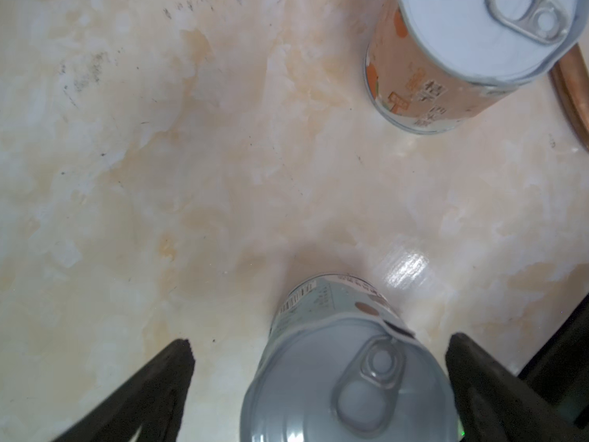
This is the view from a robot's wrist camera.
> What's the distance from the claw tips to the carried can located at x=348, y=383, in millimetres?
It measures 15 mm.
